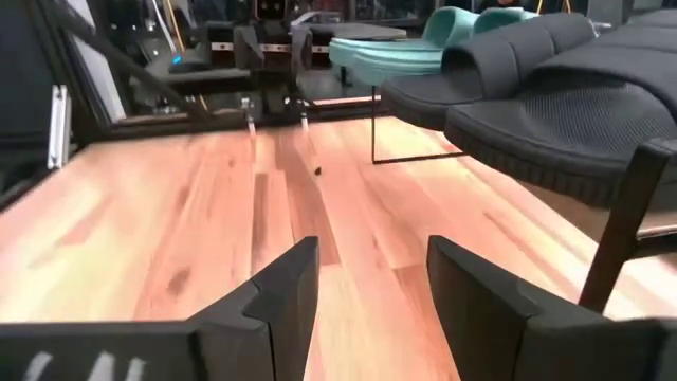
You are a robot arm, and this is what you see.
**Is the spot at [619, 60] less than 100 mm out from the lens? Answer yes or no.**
no

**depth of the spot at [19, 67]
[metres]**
approx. 0.598 m

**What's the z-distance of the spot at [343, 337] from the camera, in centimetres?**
approx. 26.5 cm

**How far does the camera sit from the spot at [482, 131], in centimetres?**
approx. 16.8 cm

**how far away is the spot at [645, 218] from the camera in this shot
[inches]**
approx. 5.2 in

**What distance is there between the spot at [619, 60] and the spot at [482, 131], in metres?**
approx. 0.060 m

